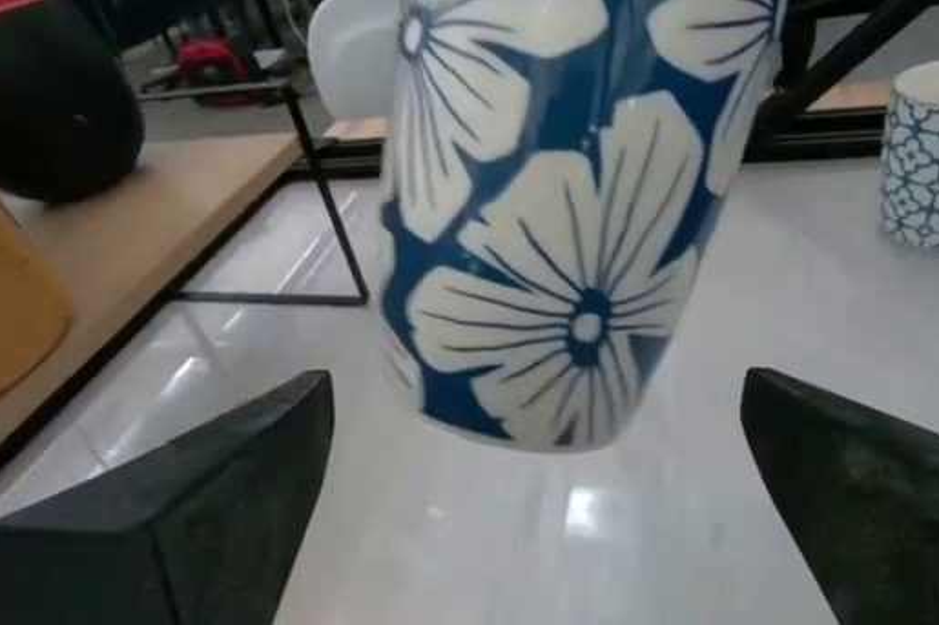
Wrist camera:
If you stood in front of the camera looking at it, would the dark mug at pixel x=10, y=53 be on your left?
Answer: No
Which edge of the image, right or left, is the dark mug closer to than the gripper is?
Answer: Left
